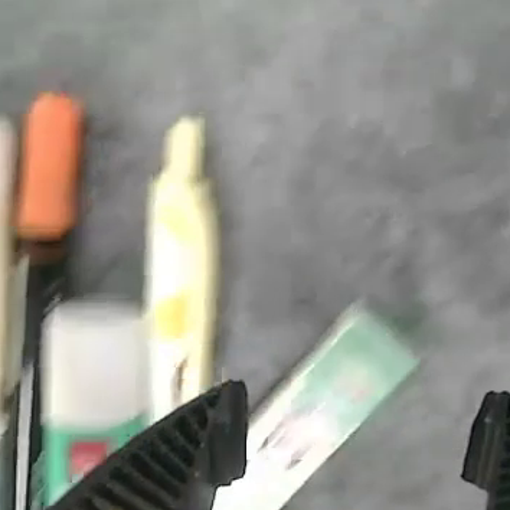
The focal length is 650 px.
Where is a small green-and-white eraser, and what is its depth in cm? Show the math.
Location: (313, 405)
Edges: (262, 404), (325, 461)
Size in pixels = √((325 − 262)² + (461 − 404)²) = 85 px
Real size ≈ 1.8 cm
Depth = focal length × real size / size in pixels = 650 × 1.8 / 85 = 13.8 cm
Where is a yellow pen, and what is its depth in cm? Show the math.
Location: (182, 264)
Edges: (144, 269), (219, 269)
Size in pixels = 219 − 144 = 75 px
Real size ≈ 1.5 cm
Depth = focal length × real size / size in pixels = 650 × 1.5 / 75 = 13.0 cm
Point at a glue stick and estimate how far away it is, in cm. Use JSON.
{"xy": [95, 381], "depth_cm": 13.3}
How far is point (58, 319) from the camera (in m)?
0.136
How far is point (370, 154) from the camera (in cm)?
13.5
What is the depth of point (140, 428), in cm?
13.9
